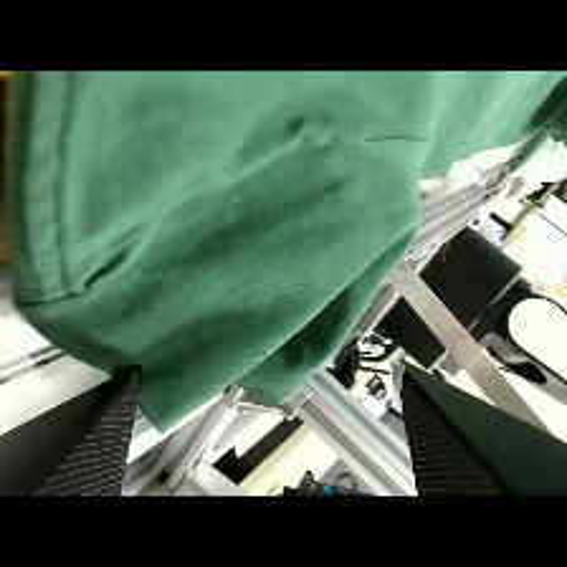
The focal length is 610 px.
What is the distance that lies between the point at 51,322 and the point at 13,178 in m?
0.043

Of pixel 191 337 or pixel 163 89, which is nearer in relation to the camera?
pixel 163 89

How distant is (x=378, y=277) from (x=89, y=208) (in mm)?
142

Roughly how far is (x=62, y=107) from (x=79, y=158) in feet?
0.038

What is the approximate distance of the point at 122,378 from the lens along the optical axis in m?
0.115

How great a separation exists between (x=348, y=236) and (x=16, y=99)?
0.124 meters

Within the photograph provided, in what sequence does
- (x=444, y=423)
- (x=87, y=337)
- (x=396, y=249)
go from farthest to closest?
(x=396, y=249) → (x=87, y=337) → (x=444, y=423)

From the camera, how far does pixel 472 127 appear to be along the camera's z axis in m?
0.348

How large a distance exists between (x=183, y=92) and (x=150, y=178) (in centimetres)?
1.9

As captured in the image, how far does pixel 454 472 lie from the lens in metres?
0.093

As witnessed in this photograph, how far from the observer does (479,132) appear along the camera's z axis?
0.380m

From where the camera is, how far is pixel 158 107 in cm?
12.1

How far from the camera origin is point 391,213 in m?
0.213

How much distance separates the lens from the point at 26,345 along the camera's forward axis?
149mm

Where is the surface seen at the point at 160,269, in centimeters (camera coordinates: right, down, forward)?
(-2.7, -0.6, 15.6)

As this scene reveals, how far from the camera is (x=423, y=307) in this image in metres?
0.432

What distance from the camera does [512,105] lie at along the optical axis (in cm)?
40.7

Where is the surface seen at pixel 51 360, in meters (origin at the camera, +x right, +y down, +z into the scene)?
(-0.057, 0.018, 0.164)

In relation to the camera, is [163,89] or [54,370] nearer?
[163,89]

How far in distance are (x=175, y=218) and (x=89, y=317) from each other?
0.032 metres

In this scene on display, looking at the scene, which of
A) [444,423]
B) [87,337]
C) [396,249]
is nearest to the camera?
[444,423]

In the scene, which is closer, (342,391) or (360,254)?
(360,254)

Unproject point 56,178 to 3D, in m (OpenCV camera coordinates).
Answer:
(-0.037, -0.021, 0.109)
